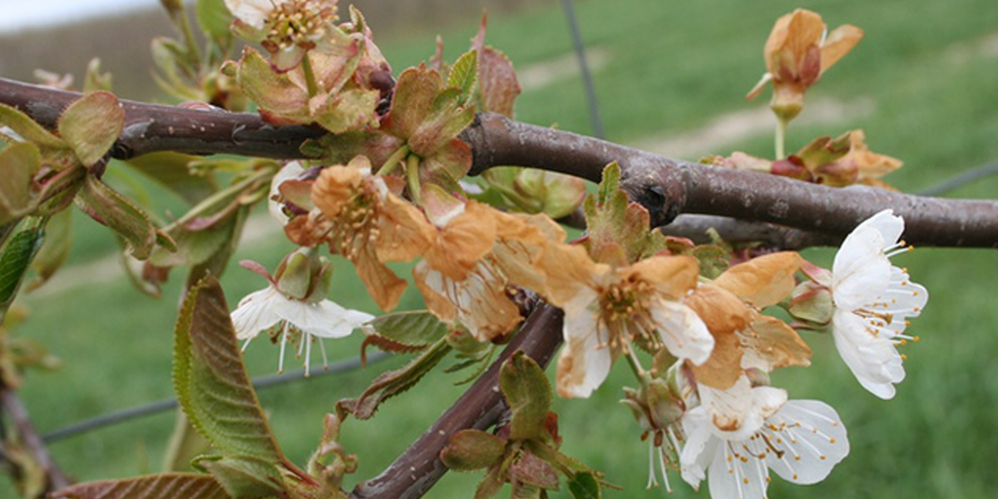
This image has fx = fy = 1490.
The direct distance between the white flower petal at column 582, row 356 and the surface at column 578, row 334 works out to 0.4cm.
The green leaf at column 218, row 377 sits 24.5cm from the camera.
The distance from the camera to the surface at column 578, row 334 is 23.7cm.
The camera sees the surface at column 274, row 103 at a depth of 24.5cm.
